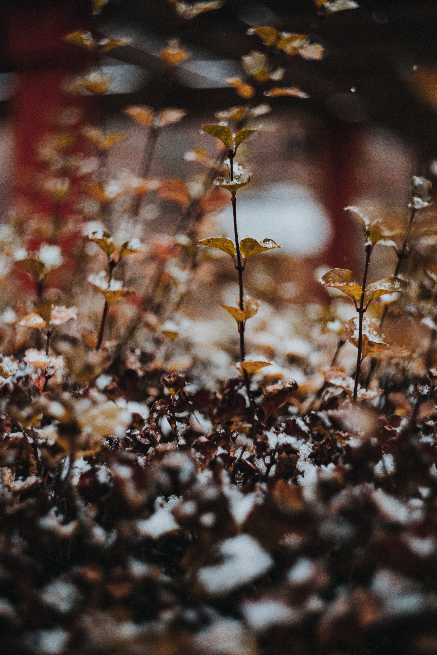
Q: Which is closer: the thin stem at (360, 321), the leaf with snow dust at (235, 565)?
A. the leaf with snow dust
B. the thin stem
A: A
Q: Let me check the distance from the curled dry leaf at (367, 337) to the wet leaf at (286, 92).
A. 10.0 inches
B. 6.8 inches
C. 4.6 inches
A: B
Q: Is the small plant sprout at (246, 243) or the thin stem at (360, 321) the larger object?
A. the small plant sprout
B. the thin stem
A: A
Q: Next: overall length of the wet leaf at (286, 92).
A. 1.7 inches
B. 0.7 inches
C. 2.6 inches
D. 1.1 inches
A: D
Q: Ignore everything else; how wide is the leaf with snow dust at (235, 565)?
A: 0.7 inches
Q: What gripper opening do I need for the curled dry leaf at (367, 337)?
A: 0.6 inches
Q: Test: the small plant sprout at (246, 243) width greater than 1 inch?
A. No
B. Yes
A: B
